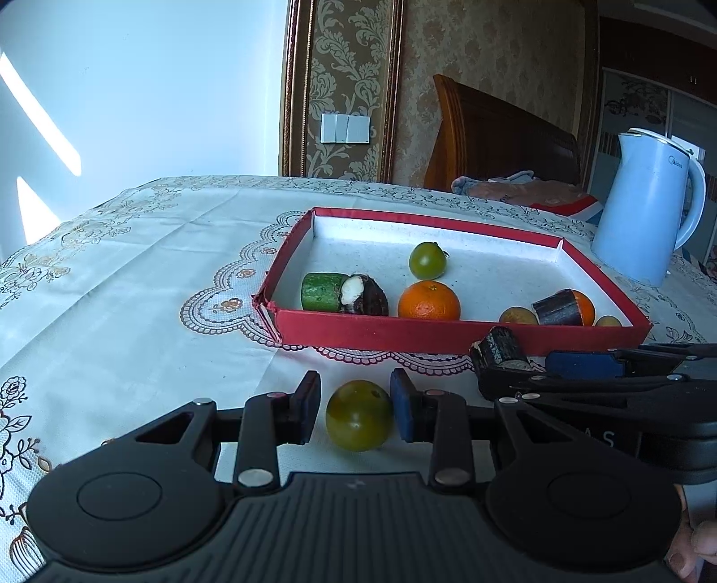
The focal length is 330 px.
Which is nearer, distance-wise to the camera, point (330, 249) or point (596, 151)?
point (330, 249)

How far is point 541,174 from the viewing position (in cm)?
169.4

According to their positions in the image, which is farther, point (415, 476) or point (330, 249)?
point (330, 249)

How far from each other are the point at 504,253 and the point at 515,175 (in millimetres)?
1337

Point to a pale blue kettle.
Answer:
(645, 210)

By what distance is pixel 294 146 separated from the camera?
86.1 centimetres

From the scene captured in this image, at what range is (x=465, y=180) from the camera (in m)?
1.178

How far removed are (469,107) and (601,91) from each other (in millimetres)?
2649

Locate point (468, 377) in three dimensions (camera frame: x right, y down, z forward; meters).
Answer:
(0.073, 0.051, 0.203)

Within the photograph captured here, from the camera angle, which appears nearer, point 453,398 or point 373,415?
point 453,398

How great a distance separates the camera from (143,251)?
322 millimetres

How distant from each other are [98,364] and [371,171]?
40.66 inches

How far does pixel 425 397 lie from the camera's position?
0.346ft

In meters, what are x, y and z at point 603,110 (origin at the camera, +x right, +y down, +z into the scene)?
(2.611, -1.976, 2.379)

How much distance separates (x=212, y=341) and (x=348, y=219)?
0.208 m

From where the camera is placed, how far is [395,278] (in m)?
0.305

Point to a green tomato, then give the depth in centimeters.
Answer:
[358, 422], 13.2 centimeters

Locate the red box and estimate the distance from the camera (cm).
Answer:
(403, 334), 20.4 cm

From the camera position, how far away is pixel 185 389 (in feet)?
0.566

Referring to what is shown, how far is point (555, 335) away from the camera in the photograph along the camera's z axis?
8.07 inches
